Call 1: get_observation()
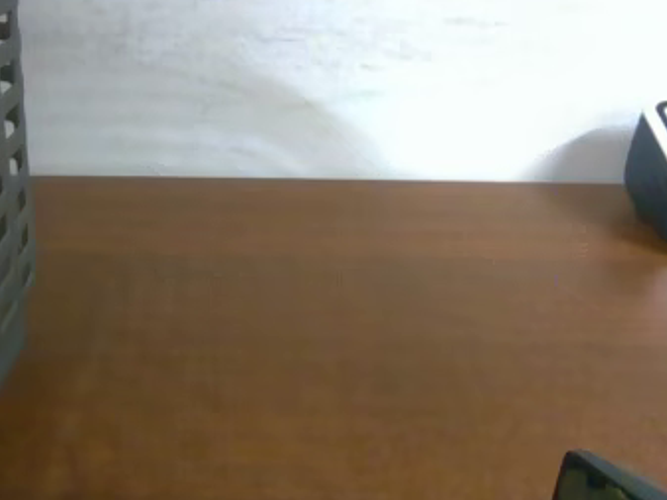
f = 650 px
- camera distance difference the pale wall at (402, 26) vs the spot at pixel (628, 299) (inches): 4
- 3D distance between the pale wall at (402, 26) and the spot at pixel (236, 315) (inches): 12
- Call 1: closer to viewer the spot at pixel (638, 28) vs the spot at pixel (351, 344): spot at pixel (351, 344)
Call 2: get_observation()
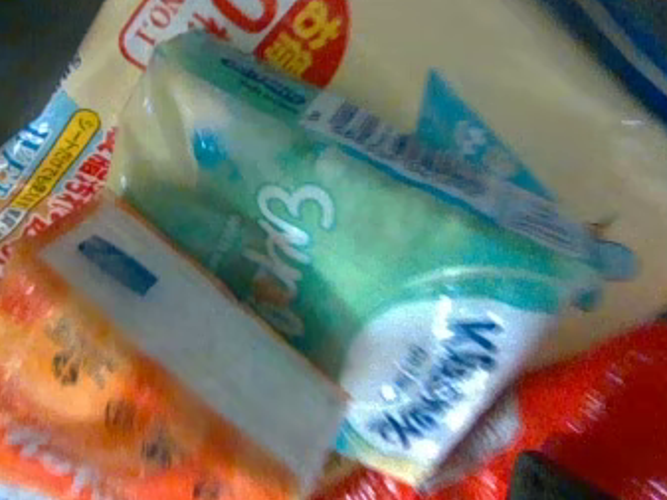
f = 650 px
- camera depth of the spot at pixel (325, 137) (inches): 4
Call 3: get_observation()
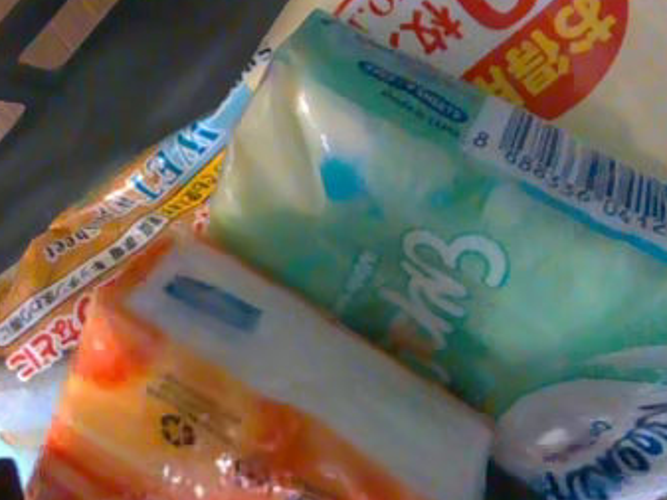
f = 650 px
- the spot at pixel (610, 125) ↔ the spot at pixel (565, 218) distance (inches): 1
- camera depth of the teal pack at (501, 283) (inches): 3
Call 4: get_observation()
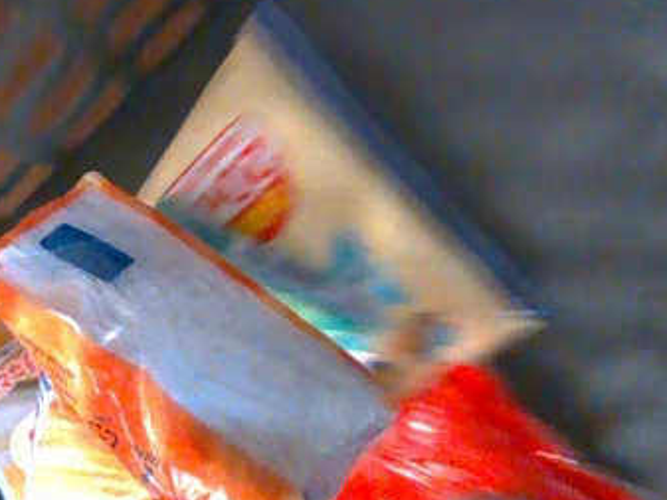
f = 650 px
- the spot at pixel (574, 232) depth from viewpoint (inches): 9
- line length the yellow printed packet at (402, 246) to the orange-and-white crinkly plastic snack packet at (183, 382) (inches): 6
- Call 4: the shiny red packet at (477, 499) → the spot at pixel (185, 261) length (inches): 5
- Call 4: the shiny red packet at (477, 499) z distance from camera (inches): 7
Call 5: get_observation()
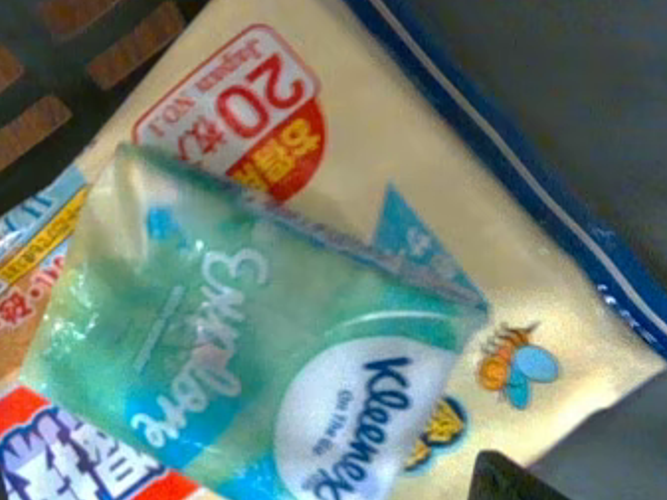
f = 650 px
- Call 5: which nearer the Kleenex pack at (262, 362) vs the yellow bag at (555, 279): Kleenex pack
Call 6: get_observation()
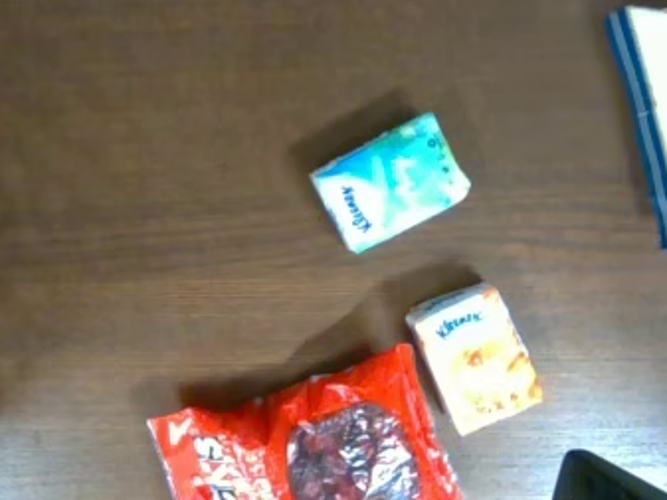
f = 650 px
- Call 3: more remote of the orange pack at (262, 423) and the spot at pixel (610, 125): spot at pixel (610, 125)
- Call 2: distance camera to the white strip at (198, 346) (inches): 4
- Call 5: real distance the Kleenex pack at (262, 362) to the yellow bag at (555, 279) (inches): 3
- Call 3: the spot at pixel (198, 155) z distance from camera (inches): 4
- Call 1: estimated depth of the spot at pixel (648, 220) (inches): 22
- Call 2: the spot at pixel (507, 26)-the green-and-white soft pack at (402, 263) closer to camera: green-and-white soft pack at (402, 263)
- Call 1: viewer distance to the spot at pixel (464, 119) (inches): 24
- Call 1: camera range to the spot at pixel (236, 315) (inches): 17
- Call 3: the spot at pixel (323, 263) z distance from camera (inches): 3
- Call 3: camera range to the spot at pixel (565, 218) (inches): 3
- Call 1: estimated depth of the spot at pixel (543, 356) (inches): 16
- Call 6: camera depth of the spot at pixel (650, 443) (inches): 17
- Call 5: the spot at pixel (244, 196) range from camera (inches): 5
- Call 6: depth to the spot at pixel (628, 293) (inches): 16
